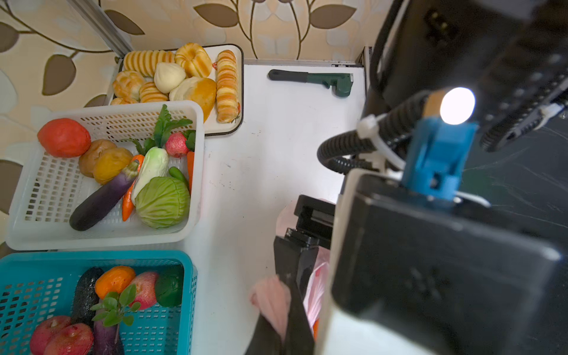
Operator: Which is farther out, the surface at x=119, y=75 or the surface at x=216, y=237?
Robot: The surface at x=119, y=75
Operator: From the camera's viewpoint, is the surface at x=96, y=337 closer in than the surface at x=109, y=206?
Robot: Yes
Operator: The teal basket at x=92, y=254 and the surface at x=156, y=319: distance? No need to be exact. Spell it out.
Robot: Seventeen centimetres
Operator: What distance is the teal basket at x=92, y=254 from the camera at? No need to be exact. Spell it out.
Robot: Thirty-four centimetres
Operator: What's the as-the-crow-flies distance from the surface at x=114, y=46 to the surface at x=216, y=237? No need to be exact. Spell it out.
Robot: Sixty-two centimetres
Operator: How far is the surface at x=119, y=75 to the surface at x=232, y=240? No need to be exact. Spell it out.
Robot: Forty-nine centimetres
